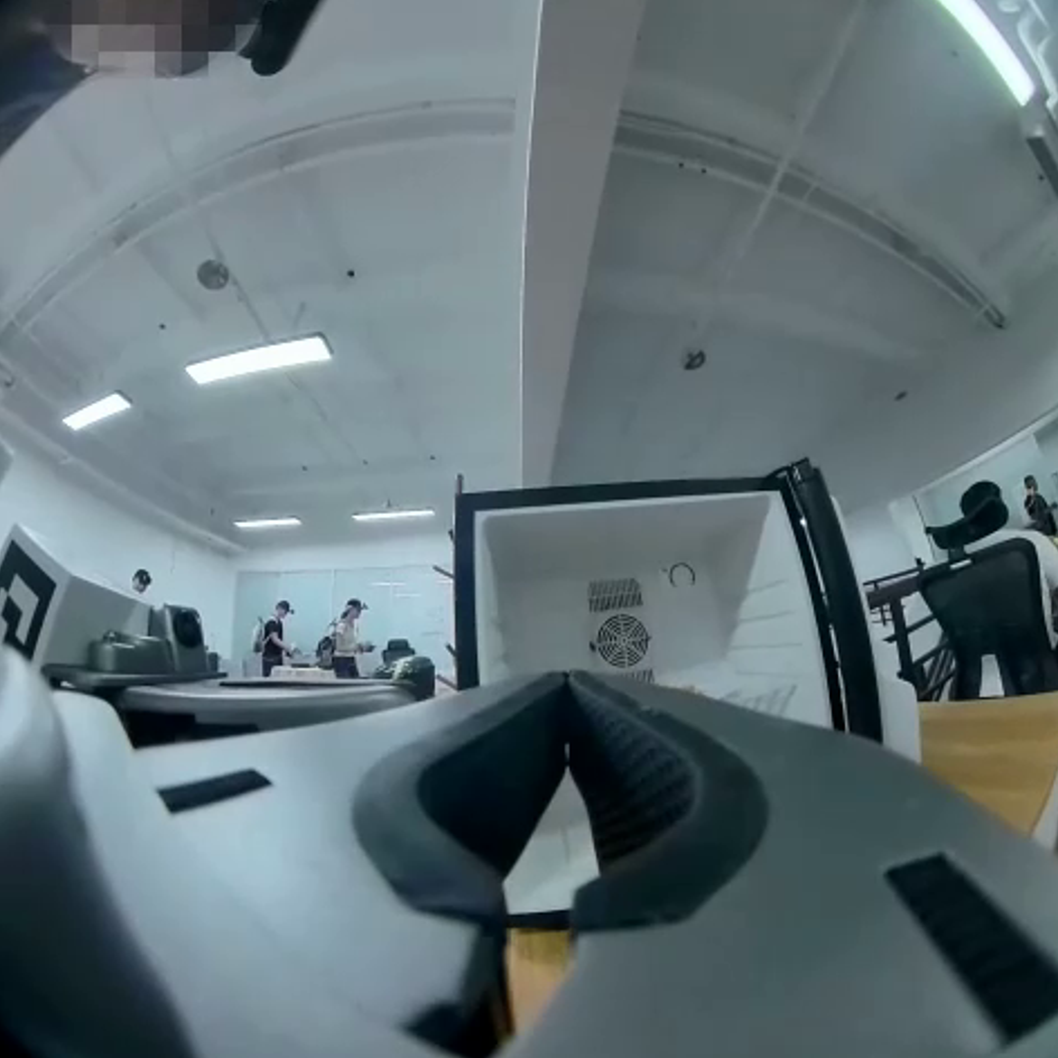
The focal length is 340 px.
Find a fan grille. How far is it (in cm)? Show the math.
Position in the image: (624, 642)
Edge pixels: (602, 623), (641, 661)
Size in pixels = sqrt((641 - 602)**2 + (661 - 623)**2) = 54 px
True size ~ 8.5 cm
Distance = focal length * true size / size in pixels = 340 * 8.5 / 54 = 53.5 cm
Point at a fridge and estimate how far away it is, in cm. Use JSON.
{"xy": [523, 613], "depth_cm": 50.9}
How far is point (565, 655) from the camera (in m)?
0.493
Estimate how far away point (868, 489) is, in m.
4.267
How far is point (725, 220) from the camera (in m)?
1.674
